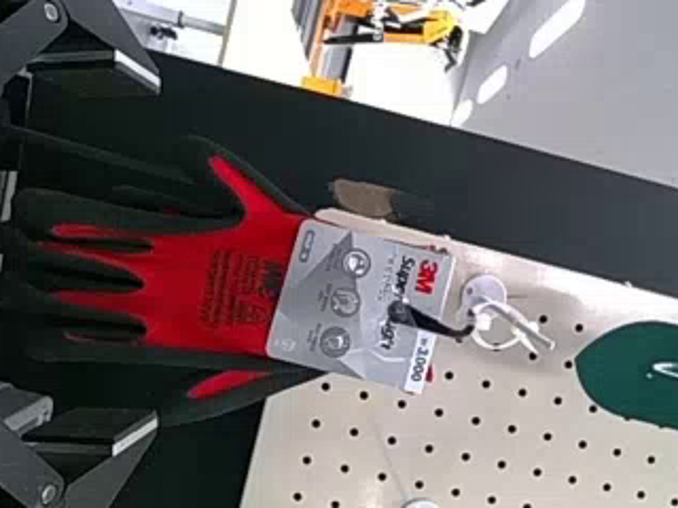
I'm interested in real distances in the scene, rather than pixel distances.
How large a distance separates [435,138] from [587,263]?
169 millimetres

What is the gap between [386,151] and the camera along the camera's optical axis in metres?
0.379

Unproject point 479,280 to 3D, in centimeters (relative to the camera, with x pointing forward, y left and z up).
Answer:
(32.8, -10.3, -1.9)

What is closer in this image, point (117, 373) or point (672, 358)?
point (672, 358)

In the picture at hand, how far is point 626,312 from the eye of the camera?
32.9 centimetres

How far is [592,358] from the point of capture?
0.775 ft

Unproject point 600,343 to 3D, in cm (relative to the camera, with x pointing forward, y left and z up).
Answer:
(23.5, -14.0, -4.8)

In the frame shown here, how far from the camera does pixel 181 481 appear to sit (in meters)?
0.398

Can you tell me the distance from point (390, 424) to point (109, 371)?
244 millimetres

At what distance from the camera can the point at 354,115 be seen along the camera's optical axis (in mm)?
378

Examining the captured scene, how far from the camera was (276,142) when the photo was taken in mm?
384

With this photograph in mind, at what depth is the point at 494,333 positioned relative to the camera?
0.334 metres

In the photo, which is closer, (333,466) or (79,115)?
(333,466)

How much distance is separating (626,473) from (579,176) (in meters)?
0.240

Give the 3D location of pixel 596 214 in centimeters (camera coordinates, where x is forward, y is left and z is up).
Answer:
(37.1, -21.8, 3.3)

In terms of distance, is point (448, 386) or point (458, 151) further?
point (458, 151)

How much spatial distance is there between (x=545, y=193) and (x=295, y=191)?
0.210 metres

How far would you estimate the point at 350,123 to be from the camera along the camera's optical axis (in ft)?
1.244

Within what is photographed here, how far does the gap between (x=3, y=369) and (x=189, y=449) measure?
0.561ft

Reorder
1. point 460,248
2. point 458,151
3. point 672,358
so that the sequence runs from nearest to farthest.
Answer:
point 672,358, point 460,248, point 458,151

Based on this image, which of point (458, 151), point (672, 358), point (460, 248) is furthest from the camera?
point (458, 151)

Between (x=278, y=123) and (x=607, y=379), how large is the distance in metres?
0.301

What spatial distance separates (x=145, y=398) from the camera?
407 mm
